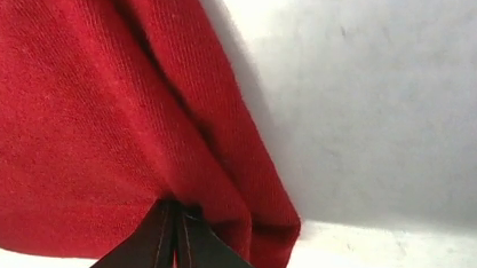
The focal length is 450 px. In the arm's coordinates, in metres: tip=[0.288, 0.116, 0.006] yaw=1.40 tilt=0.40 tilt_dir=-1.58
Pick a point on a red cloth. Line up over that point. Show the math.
Red cloth: pixel (26, 76)
Spot straight below the gripper: (176, 206)
Error right in the picture ~ -0.042 m
Error up in the picture ~ 0.048 m
Picture right, in the arm's axes = (cos(yaw), sin(yaw)) = (cos(1.40), sin(1.40)) = (0.170, 0.985)
Picture up, in the arm's axes = (-sin(yaw), cos(yaw)) = (-0.985, 0.170)
Move = error right * picture right + error up * picture up = -0.042 * (0.170, 0.985) + 0.048 * (-0.985, 0.170) = (-0.054, -0.033) m
Goal = tip + move = (0.288, 0.116) + (-0.054, -0.033) = (0.234, 0.083) m
Length of the move = sqrt((-0.054)**2 + (-0.033)**2) = 0.063 m
Lined up before moving (within 0.02 m)? 0.063 >= 0.02, so no
